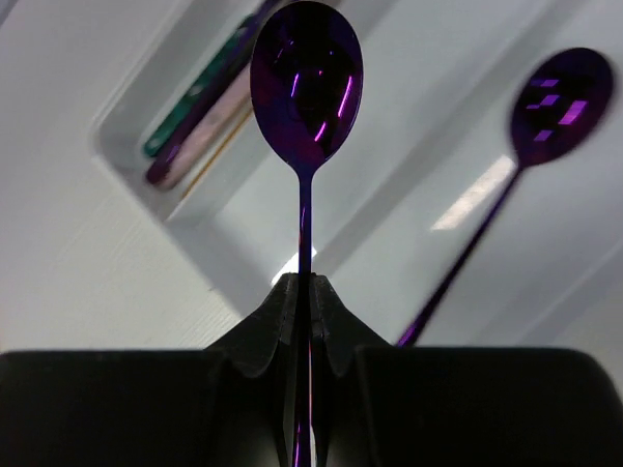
Question: Which has more distance from the camera: the white three-compartment tray at [182, 203] or the purple spoon at [305, 85]?
Answer: the white three-compartment tray

Question: Depth estimate for the surface at [92, 230], please. Measure in cm. Roughly is fine. Write numbers in words.
Answer: thirty centimetres

Question: Find the depth of the surface at [288, 302]. Measure in cm. Roughly is fine. Write numbers in words.
Answer: eleven centimetres

Question: Compute the depth of the surface at [361, 39] in camera coordinates. Measure in cm. Roughly is fine. Write numbers in words.
Answer: twenty-four centimetres

Question: Please report the distance between the lens and the surface at [120, 90]. Measure in cm. Roughly is fine. Write numbers in words.
Answer: twenty-five centimetres

